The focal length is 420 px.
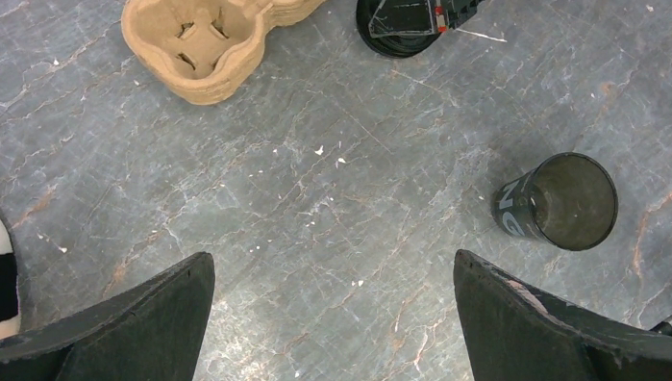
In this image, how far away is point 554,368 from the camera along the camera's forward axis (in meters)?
0.078

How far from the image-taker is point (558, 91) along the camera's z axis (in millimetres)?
486

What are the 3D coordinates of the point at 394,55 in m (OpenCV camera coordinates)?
(0.063, -0.145, 0.452)

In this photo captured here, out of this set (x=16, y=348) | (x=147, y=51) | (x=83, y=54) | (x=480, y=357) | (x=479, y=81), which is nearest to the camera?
(x=16, y=348)

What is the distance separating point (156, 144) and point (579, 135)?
46.8 cm

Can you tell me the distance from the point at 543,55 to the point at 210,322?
1.557 feet

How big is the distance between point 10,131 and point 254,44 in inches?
10.17

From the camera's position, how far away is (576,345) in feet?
0.234

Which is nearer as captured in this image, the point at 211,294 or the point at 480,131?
the point at 211,294

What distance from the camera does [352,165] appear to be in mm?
442

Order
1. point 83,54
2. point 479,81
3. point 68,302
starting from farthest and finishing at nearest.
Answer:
point 479,81 > point 83,54 > point 68,302

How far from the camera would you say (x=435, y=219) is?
44.6 centimetres

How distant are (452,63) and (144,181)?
354 millimetres

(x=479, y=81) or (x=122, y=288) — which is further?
(x=479, y=81)

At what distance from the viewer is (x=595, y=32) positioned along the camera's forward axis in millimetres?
503

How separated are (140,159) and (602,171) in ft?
1.439

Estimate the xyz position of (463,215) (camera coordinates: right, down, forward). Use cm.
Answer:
(13.9, 2.7, 45.1)

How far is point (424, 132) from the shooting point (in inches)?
18.03

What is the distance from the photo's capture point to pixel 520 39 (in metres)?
0.489

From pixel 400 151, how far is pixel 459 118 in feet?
0.257

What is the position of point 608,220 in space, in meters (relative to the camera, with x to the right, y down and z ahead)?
(0.246, 0.027, 0.371)

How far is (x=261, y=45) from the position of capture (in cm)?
37.8

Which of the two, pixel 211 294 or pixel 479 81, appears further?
pixel 479 81
